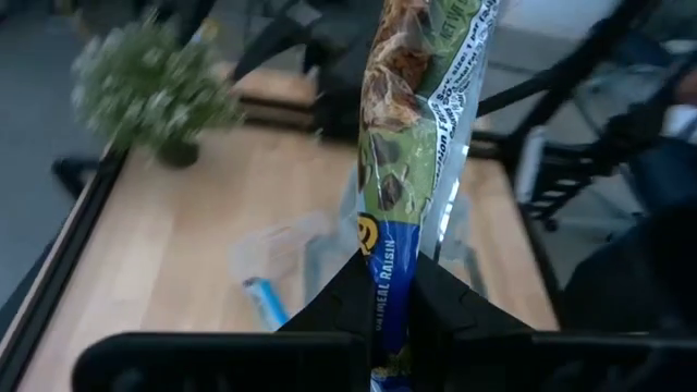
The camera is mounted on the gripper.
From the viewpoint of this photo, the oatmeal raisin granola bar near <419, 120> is 90 millimetres away.
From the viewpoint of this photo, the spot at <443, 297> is 70 millimetres away.
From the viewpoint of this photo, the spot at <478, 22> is 95 millimetres away.
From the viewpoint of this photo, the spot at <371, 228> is 86 millimetres away.
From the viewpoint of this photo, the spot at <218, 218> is 544 millimetres away.
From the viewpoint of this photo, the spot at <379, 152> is 88 millimetres away.
